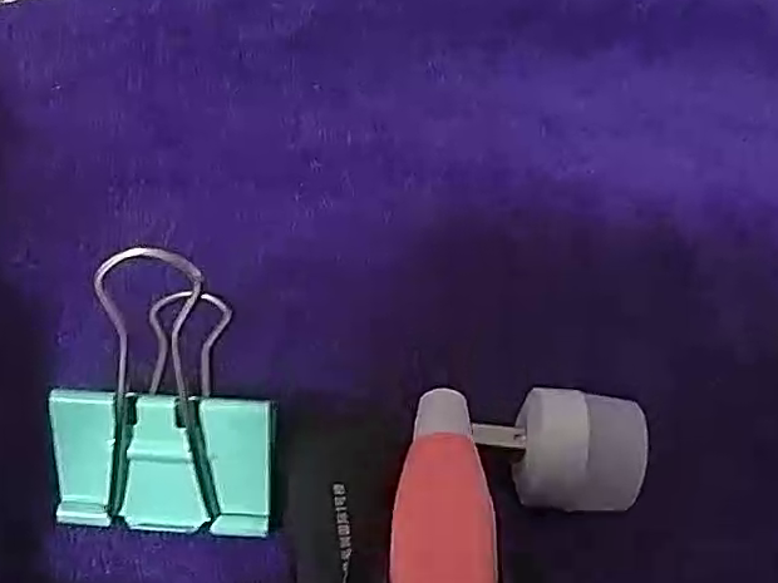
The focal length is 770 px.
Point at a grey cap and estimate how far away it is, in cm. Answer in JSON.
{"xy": [579, 449], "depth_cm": 13.7}
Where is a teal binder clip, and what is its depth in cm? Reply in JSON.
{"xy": [163, 459], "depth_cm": 13.1}
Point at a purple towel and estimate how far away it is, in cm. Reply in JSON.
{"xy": [453, 159], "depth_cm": 19.2}
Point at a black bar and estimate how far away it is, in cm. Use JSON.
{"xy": [323, 509], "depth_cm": 13.5}
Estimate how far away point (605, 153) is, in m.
0.204
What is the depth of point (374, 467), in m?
0.140
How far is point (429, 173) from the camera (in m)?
0.188
